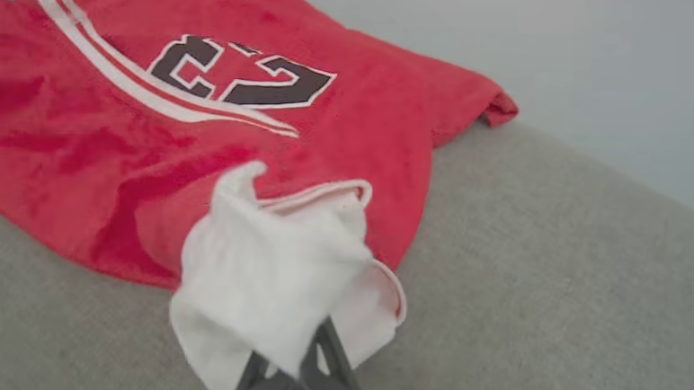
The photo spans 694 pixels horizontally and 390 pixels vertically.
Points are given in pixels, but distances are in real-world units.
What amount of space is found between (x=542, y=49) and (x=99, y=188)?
0.373 m

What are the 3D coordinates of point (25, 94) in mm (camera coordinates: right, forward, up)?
(-176, 227, 56)

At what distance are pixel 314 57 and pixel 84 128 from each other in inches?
6.21

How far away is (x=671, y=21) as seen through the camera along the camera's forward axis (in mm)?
359

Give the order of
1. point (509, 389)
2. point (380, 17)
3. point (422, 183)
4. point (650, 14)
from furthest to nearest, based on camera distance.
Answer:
point (380, 17)
point (650, 14)
point (422, 183)
point (509, 389)

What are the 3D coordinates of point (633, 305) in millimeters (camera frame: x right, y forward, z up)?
(148, 246, -58)

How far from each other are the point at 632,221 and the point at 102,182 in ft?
0.994

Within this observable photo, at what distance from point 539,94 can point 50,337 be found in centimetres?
43.4

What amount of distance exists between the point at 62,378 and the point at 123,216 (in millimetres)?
82

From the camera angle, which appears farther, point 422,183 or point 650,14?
point 650,14

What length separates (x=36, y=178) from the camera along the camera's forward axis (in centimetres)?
22.0

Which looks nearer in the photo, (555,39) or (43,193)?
(43,193)

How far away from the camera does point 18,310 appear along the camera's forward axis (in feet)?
0.639

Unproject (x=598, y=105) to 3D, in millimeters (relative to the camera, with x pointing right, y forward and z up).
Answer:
(216, 425, 76)

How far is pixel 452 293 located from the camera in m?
0.230

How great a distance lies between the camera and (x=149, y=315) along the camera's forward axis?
0.200 metres

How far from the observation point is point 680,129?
405 mm

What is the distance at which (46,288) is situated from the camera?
0.202m

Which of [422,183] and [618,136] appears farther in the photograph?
[618,136]

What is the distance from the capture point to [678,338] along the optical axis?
0.239 meters

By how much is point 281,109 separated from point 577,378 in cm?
21.5

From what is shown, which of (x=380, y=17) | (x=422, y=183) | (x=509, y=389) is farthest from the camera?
(x=380, y=17)

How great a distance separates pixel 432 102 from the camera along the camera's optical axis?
299 mm
